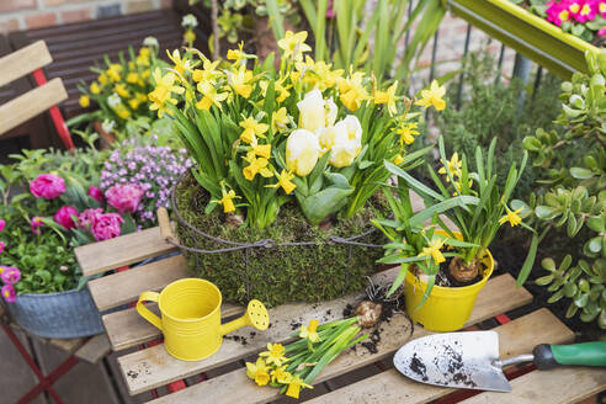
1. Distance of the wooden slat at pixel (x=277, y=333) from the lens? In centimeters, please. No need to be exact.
137 cm.
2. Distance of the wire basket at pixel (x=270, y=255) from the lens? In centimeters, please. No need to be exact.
132 cm.
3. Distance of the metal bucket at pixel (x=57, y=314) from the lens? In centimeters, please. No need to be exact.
170 cm.
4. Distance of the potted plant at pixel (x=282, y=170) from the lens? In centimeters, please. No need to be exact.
128 cm.
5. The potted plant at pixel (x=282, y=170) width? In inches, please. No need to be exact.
15 in.
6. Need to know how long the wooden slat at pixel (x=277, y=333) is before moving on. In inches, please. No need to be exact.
24 in.
